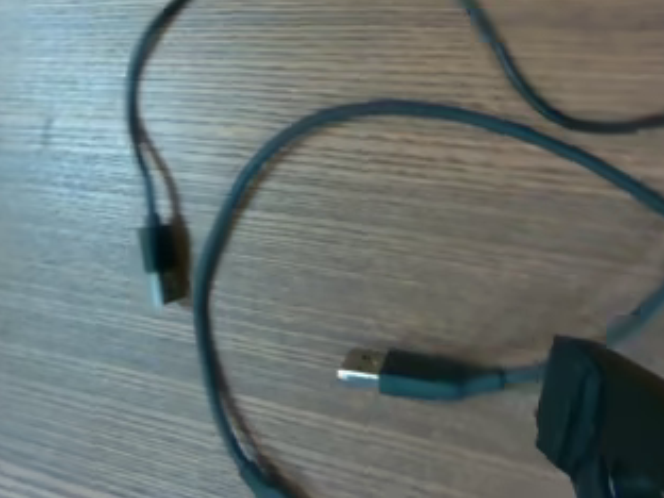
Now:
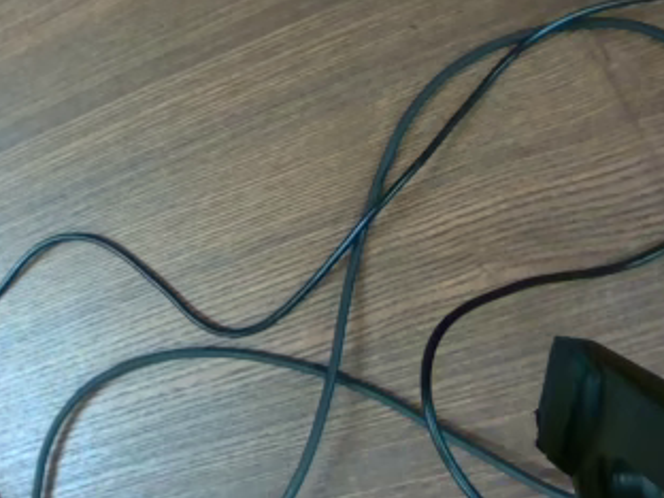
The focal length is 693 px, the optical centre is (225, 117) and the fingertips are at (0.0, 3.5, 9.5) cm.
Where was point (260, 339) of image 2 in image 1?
[604, 144]
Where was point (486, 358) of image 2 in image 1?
out of view
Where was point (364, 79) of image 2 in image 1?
out of view
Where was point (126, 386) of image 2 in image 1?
[384, 130]
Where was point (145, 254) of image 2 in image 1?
out of view
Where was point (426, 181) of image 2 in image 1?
out of view
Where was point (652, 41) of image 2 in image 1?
out of view
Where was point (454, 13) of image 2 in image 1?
out of view
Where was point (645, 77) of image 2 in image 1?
out of view
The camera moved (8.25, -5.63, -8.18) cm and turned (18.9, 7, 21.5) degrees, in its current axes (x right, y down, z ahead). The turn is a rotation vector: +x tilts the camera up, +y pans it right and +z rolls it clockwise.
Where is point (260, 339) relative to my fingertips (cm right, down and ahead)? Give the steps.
Same point in image 1: (604, 144)
Lens distortion: small
Without the rotation = (604, 144) rotated by (-18.9, -7, -21.5) degrees = (538, 243)
Parallax in x = 538 - 260 = 278 px
Pixels from centre = 538 - 225 = 313 px
Depth = (focal length * move right - pixels from centre * move ahead) / parallax = (693 * 8.25 - 313 * (-8.18)) / 278 = (5717.25 - (-2560.34)) / 278 = 8277.59 / 278 = 29.8 cm
Right of the camera = (x - centre x) * depth / focal length = (260 - 225) * 29.8 / 693 = 1.5 cm
Down from the camera = (y - centre y) * depth / focal length = (339 - 117) * 29.8 / 693 = 9.5 cm
Offset = (right, down, depth) - fingertips = (1.5, 9.5, 29.8) - (0.0, 3.5, 9.5) = (1.5, 6.0, 20.3) cm
If I closed now, would that point be between the fingertips? no
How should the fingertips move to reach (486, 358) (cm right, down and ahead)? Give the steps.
Same point in image 1: out of view, so can't triangulate
Depth by eye ≈ 26.5 cm
Right of the camera = (x - centre x) * depth / focal length = (486 - 225) * 26.5 / 693 = 10.0 cm
Down from the camera = (y - centre y) * depth / focal length = (358 - 117) * 26.5 / 693 = 9.2 cm
Offset = (right, down, depth) - fingertips = (10.0, 9.2, 26.5) - (0.0, 3.5, 9.5) = (10.0, 5.7, 17.0) cm
If I closed now, would that point be between the fingertips? no
